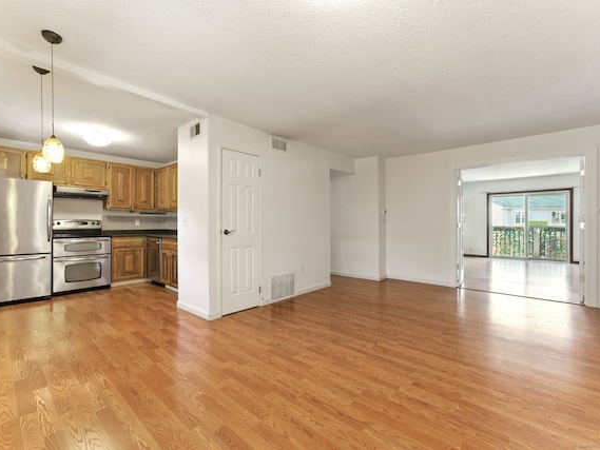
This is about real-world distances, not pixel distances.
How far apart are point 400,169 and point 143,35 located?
5.05 metres

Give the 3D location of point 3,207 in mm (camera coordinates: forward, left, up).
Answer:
(3869, 4170, 250)

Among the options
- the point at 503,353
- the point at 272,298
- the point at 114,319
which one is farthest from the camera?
the point at 272,298

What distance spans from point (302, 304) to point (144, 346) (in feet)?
7.05

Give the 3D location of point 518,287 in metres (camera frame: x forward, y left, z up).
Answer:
(5.35, -3.95, -1.13)

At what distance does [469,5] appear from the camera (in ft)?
5.92

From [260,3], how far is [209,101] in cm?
160

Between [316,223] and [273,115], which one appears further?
[316,223]

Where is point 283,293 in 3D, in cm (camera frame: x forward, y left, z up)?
(443, 27, -106)

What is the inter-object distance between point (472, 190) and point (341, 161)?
257 inches

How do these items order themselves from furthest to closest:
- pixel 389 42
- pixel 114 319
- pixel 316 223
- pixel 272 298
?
pixel 316 223
pixel 272 298
pixel 114 319
pixel 389 42

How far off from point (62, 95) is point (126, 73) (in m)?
1.00

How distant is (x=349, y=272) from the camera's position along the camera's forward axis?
625 centimetres

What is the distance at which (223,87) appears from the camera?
2817mm

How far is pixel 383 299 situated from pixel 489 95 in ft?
9.65

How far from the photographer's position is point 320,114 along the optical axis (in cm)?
353

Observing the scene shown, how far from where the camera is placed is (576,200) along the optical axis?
841cm

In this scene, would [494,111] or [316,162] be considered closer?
[494,111]

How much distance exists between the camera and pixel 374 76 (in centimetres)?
263

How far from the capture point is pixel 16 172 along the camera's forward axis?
13.9 feet

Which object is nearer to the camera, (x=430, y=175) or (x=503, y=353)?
(x=503, y=353)

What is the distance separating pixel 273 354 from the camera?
2565 mm

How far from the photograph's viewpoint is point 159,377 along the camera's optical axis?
7.00 feet
